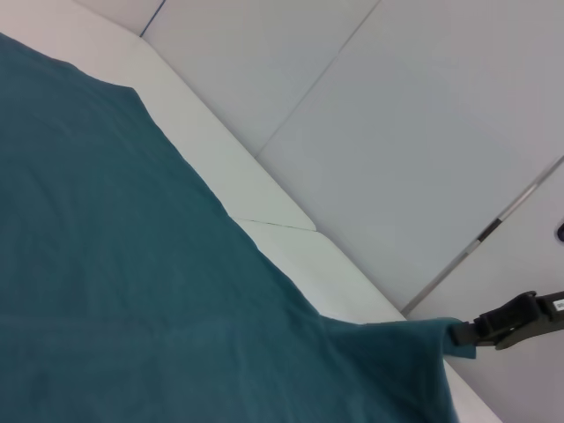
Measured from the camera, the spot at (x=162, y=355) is 35 centimeters away.
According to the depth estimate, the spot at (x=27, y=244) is 35 centimeters from the camera.
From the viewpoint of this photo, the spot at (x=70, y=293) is 34 centimeters away.
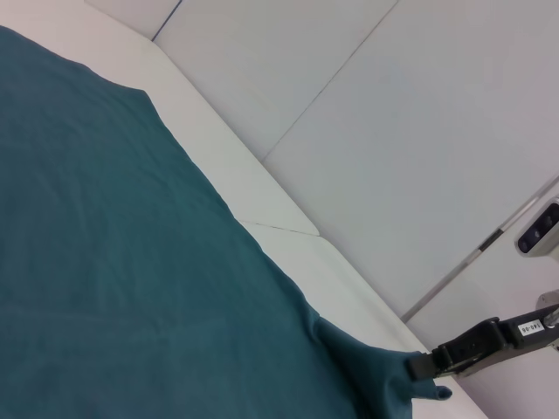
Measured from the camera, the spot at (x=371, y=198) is 86 centimeters away.
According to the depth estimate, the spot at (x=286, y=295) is 57 centimeters from the camera.
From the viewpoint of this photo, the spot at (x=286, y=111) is 95 centimeters away.
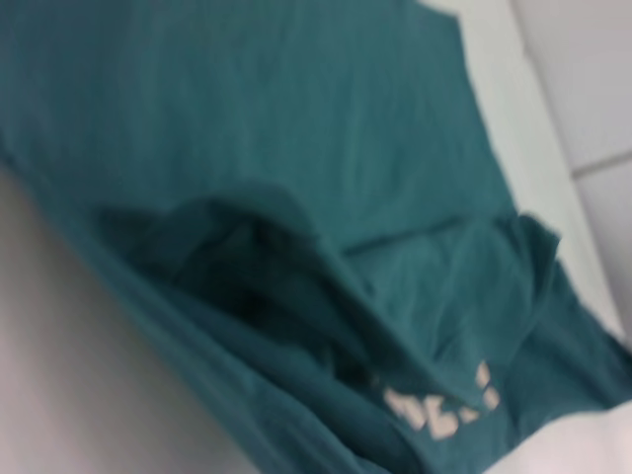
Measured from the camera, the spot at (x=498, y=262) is 49 centimeters away.
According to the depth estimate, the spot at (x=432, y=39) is 55 centimeters from the camera.
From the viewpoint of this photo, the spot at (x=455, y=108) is 55 centimeters away.
